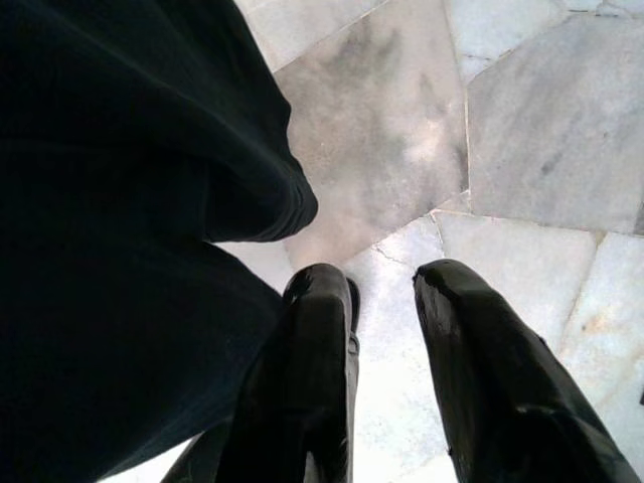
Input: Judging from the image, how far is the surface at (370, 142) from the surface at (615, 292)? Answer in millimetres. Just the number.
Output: 446
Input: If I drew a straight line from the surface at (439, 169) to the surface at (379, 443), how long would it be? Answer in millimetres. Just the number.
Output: 450
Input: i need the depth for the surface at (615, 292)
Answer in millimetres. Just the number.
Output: 625
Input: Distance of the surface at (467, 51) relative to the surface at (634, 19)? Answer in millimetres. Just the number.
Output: 251
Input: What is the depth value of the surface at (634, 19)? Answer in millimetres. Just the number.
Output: 616
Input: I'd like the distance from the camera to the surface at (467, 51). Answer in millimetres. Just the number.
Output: 631
